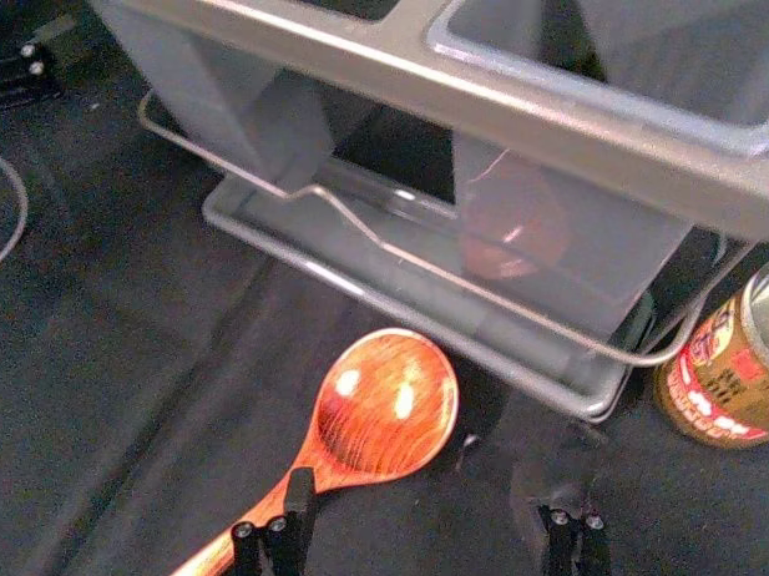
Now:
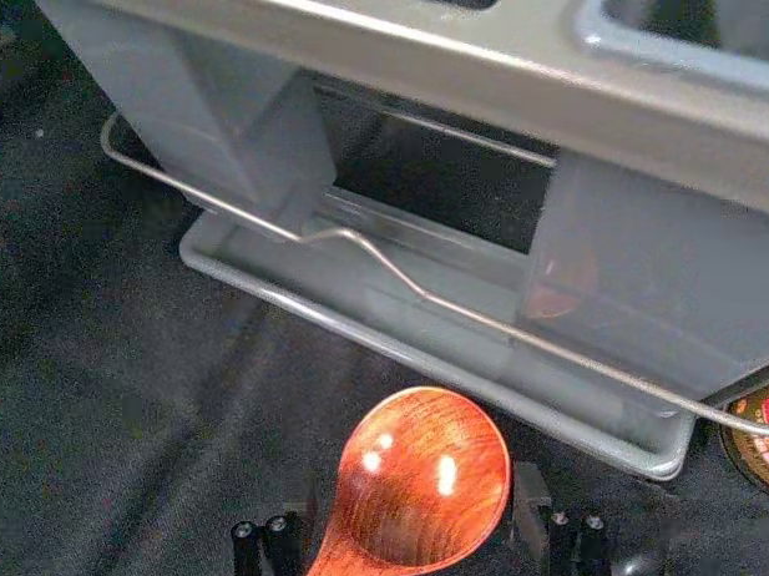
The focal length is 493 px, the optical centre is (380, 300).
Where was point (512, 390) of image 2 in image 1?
[473, 339]
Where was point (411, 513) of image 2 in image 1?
[375, 433]
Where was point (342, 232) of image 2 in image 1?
[315, 189]
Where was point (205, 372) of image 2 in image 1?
[218, 313]
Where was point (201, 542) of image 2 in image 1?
[206, 449]
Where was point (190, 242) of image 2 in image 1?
[211, 203]
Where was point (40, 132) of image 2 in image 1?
[95, 105]
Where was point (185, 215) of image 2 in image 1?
[210, 180]
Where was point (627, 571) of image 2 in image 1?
[557, 496]
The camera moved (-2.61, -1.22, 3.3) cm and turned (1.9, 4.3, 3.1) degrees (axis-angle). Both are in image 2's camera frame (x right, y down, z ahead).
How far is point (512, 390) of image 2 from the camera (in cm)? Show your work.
Match in image 1: (473, 339)
Lens distortion: small
With the camera's turn undone = (473, 339) rotated by (-1.9, -4.3, -3.1) degrees = (438, 351)
Parallax in x = 438 - 512 = -74 px
Pixels from centre = 438 - 380 = 58 px
Depth = (focal length × move right - pixels from centre × move ahead) / parallax = (493 × (-2.61) - 58 × 3.3) / (-74) = (-1286.73 - 191.4) / (-74) = -1478.13 / (-74) = 20.0 cm
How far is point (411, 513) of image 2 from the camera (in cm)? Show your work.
Match in image 1: (375, 433)
Lens distortion: small
With the camera's turn undone = (375, 433) rotated by (-1.9, -4.3, -3.1) degrees = (345, 452)
Parallax in x = 345 - 411 = -66 px
Pixels from centre = 345 - 380 = -35 px
Depth = (focal length × move right - pixels from centre × move ahead) / parallax = (493 × (-2.61) - (-35) × 3.3) / (-66) = (-1286.73 - (-115.5)) / (-66) = -1171.23 / (-66) = 17.7 cm
